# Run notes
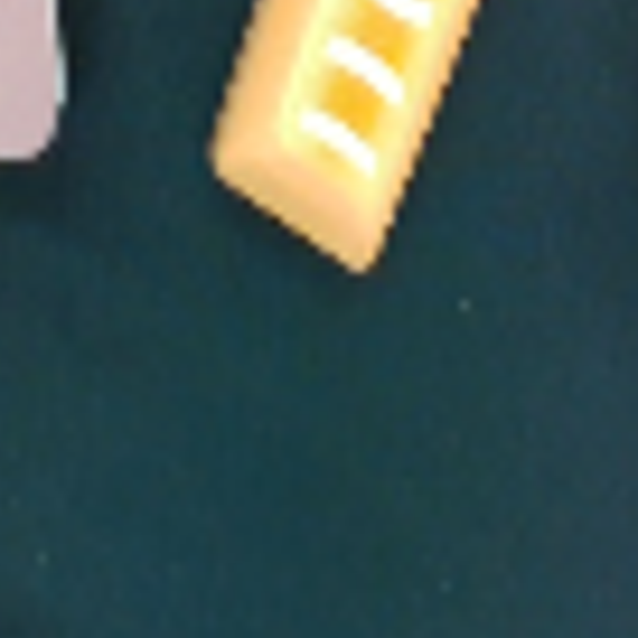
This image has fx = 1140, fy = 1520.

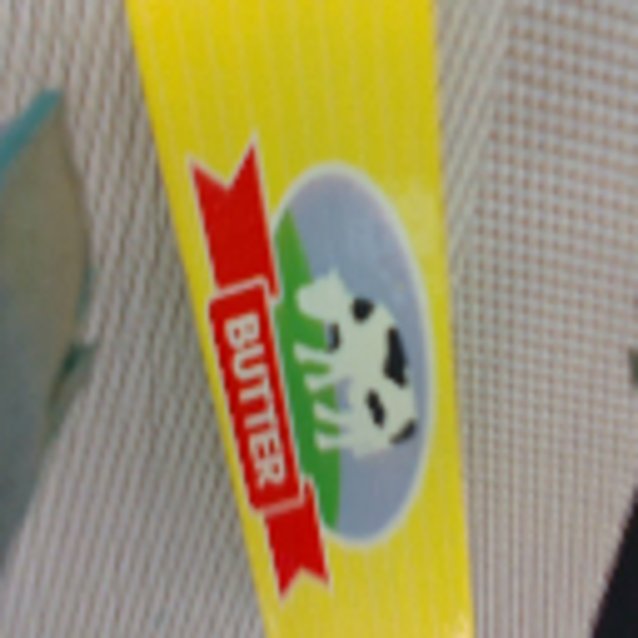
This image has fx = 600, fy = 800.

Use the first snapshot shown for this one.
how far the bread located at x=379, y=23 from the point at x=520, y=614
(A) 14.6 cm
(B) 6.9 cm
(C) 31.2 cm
(A)
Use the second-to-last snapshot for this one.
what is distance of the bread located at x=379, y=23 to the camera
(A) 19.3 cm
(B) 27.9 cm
(B)
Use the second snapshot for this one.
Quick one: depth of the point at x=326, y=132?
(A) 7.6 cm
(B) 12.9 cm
(A)
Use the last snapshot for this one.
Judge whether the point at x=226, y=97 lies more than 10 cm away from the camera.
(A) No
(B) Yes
(A)
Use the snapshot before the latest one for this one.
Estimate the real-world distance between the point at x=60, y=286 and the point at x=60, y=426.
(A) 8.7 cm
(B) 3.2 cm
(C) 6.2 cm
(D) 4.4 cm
(B)
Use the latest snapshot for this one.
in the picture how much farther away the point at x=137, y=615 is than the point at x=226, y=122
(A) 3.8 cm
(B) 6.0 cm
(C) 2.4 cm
(B)
